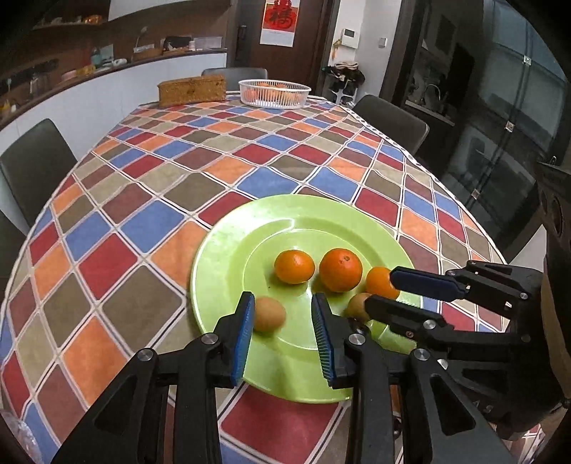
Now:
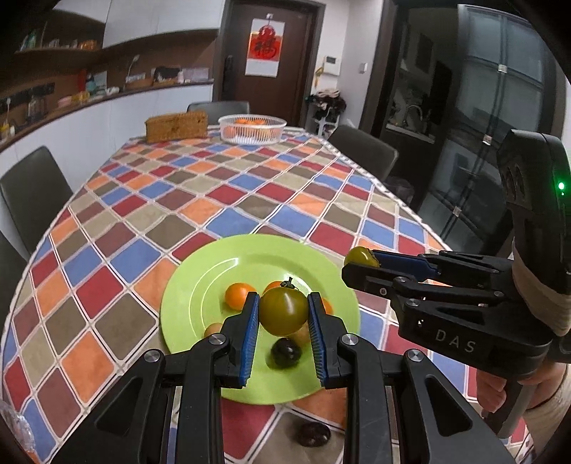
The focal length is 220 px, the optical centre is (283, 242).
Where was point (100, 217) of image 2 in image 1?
[109, 180]
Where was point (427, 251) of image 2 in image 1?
[463, 228]
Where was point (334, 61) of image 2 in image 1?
[352, 34]
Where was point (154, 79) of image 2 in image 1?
[164, 48]
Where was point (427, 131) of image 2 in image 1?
[444, 111]
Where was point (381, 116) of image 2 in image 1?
[400, 92]
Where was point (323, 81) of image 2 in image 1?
[341, 53]
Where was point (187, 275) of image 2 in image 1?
[219, 243]
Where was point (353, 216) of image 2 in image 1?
[393, 185]
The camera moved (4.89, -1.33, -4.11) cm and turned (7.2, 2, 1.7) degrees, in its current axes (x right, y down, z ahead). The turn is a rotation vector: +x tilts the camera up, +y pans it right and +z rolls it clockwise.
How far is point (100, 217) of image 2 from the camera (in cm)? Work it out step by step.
In image 1: (109, 180)
Lens distortion: too large to triangulate
Depth ~ 31.9 cm
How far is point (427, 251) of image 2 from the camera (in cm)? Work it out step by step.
In image 1: (463, 228)
Lens distortion: too large to triangulate
Depth ~ 37.4 cm
